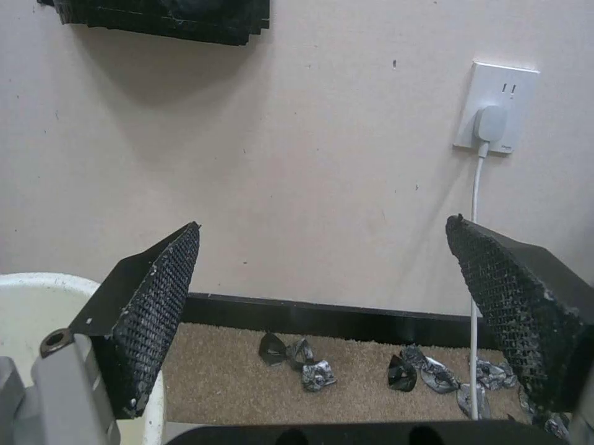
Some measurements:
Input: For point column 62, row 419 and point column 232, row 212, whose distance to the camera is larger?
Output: point column 232, row 212
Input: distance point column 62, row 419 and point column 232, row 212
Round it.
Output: 0.44 meters
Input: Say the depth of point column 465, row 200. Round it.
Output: 0.47 meters
